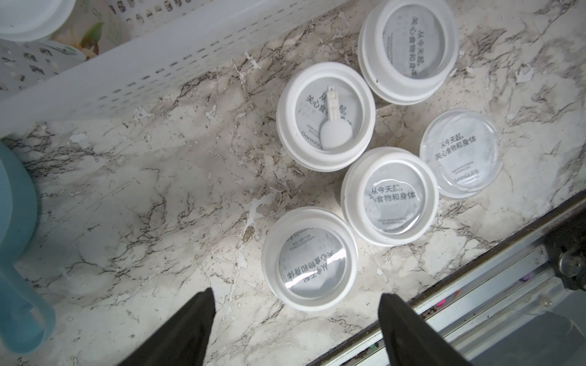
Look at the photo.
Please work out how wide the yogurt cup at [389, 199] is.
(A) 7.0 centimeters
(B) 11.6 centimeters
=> (A) 7.0 centimeters
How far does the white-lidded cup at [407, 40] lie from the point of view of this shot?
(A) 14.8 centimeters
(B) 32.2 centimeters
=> (A) 14.8 centimeters
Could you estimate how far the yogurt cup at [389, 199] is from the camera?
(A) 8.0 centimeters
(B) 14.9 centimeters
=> (B) 14.9 centimeters
